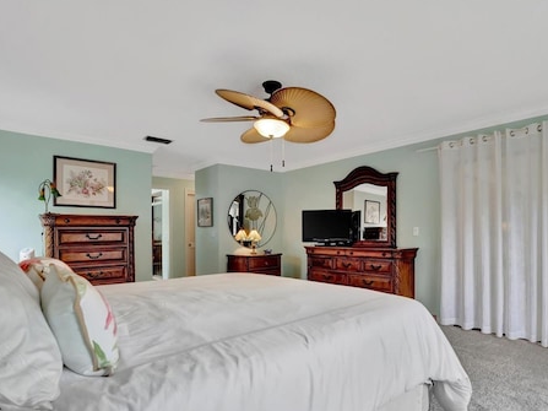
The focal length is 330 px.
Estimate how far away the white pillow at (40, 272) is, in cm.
131.1
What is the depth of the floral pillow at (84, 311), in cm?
93.6
